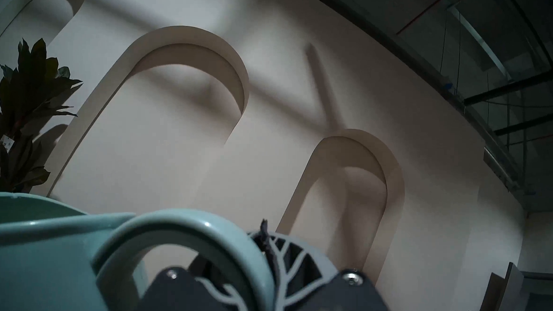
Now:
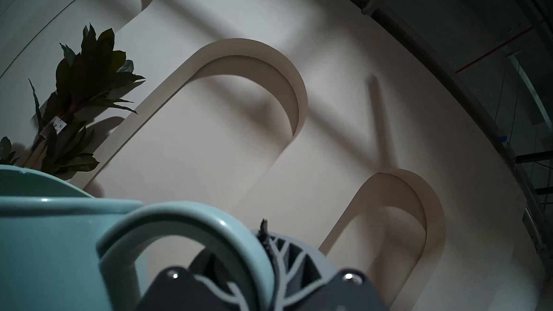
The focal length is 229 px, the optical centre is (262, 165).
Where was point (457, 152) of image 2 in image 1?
[403, 106]
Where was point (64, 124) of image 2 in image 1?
[12, 141]
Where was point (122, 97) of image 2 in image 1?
[63, 103]
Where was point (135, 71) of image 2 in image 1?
[71, 77]
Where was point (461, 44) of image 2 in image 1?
[399, 5]
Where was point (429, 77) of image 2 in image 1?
[365, 39]
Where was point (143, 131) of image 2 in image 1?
[90, 136]
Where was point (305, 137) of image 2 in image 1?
[251, 113]
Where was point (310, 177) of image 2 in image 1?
[263, 151]
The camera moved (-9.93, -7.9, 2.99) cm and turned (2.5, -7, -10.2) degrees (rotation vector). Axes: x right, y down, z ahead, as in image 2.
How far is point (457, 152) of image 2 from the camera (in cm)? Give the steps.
In image 1: (403, 106)
Lens distortion: too large to triangulate
Depth by eye ≈ 156.6 cm
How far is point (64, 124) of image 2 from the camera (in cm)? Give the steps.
In image 1: (12, 141)
Lens distortion: too large to triangulate
Depth by eye ≈ 101.2 cm
